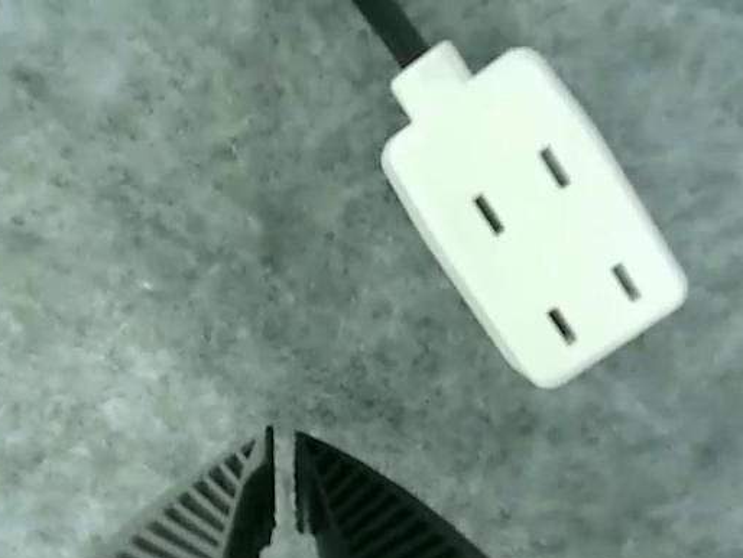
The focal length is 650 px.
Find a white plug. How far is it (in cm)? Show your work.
Location: (505, 177)
Endpoints: (425, 53), (617, 347)
Span in the image = √((617 - 425)² + (347 - 53)²) = 351 px
True span ≈ 5.6 cm
Distance from the camera = focal length · true span / span in the image = 650 · 5.6 / 351 = 10.4 cm
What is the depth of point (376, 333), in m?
0.127
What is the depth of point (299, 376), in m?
0.129
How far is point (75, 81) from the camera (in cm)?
11.7
